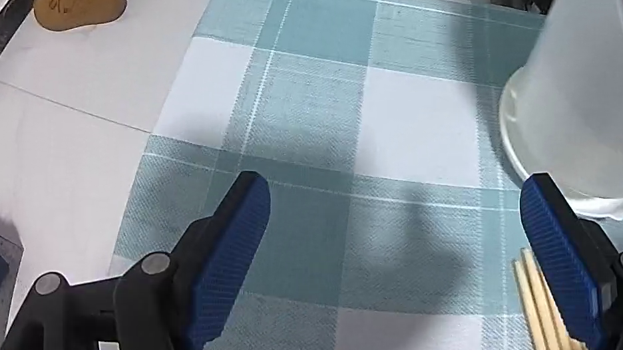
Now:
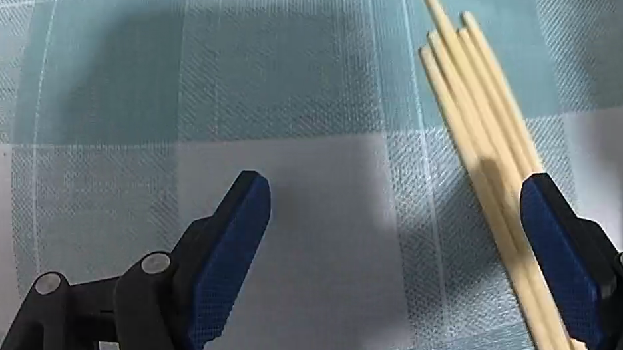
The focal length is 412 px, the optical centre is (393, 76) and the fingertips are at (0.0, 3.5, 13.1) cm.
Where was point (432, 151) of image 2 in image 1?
[511, 330]
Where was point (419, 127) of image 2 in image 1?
[505, 313]
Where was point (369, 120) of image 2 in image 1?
[472, 306]
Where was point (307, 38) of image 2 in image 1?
[435, 246]
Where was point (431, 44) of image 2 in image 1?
[523, 257]
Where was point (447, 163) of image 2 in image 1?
[520, 337]
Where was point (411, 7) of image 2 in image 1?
[507, 231]
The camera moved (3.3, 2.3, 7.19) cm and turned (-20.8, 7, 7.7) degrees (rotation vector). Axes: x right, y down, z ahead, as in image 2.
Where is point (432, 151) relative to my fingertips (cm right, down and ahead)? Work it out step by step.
In image 1: (511, 330)
Lens distortion: too large to triangulate
Estimated depth ≈ 13.8 cm
Right of the camera = (x − centre x) × depth ÷ focal length = (432 − 393) × 13.8 ÷ 412 = 1.3 cm
Down from the camera = (y − centre y) × depth ÷ focal length = (151 − 76) × 13.8 ÷ 412 = 2.5 cm
Offset = (right, down, depth) − fingertips = (1.3, 2.5, 13.8) − (0.0, 3.5, 13.1) = (1.3, -1.0, 0.7) cm
Between the fingers? maybe
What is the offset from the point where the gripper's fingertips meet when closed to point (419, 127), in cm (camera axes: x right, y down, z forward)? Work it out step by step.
In image 1: (505, 313)
Lens distortion: too large to triangulate
Estimated depth ≈ 13.9 cm
Right of the camera = (x − centre x) × depth ÷ focal length = (419 − 393) × 13.9 ÷ 412 = 0.9 cm
Down from the camera = (y − centre y) × depth ÷ focal length = (127 − 76) × 13.9 ÷ 412 = 1.7 cm
Offset = (right, down, depth) − fingertips = (0.9, 1.7, 13.9) − (0.0, 3.5, 13.1) = (0.9, -1.8, 0.8) cm
Between the fingers? maybe
